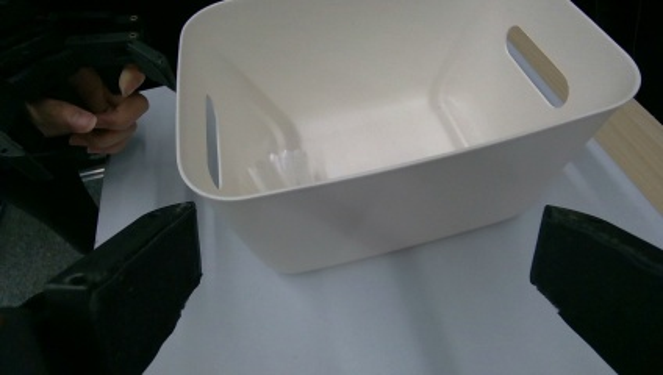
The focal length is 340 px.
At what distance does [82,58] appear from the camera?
0.799ft

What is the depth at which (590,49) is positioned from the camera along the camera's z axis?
0.702 ft

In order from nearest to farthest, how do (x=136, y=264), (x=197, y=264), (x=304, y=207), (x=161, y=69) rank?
(x=136, y=264), (x=197, y=264), (x=304, y=207), (x=161, y=69)

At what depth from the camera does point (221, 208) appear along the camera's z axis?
17.4cm

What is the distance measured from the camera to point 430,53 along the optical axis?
347 millimetres

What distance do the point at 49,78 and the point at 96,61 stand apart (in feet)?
0.106

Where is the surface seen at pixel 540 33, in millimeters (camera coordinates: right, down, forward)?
(156, -115, 251)

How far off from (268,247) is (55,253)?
3.959 feet

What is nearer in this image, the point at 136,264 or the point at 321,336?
the point at 136,264

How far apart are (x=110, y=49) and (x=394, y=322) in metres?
0.294

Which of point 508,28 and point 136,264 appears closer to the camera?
point 136,264

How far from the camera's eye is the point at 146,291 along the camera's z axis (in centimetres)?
6.6

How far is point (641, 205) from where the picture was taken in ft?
0.997

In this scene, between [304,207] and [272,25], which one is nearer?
[304,207]

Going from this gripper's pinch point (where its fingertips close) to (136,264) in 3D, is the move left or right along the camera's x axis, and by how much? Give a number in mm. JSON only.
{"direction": "left", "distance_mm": 45}

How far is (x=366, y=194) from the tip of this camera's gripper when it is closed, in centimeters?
7.1

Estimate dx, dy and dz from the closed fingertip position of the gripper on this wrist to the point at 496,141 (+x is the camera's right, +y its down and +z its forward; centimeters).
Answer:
(7.4, -3.0, 5.8)

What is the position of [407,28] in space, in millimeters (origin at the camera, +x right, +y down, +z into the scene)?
(73, -151, 323)

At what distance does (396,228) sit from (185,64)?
183mm

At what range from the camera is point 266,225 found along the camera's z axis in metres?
0.194

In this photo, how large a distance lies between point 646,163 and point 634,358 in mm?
405

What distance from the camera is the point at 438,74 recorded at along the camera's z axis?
0.365 m

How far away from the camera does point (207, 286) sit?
29.6 centimetres

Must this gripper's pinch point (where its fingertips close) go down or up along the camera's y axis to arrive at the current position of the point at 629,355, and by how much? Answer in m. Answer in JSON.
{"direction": "down", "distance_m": 0.024}

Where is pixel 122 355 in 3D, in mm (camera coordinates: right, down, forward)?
(-37, 30, 60)

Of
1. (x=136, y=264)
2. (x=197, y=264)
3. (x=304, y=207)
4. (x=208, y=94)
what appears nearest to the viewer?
(x=136, y=264)

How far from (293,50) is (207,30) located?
0.078 metres
